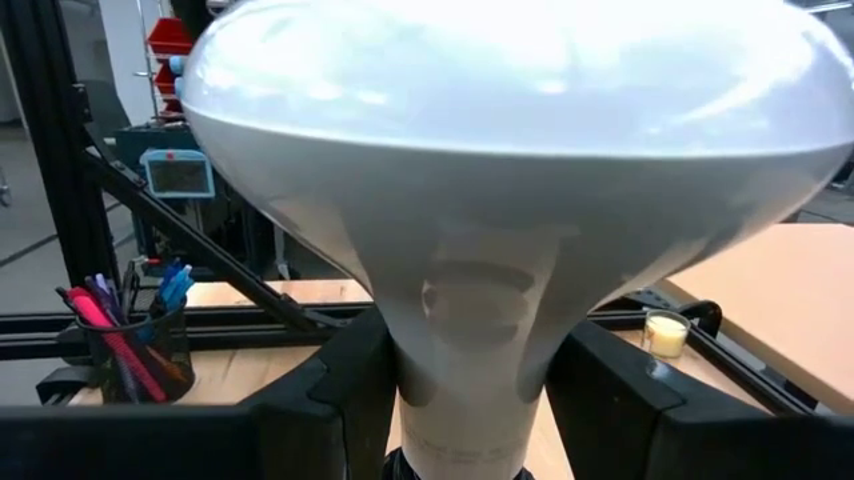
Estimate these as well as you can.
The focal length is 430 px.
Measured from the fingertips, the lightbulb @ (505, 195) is 6.4 centimetres away.
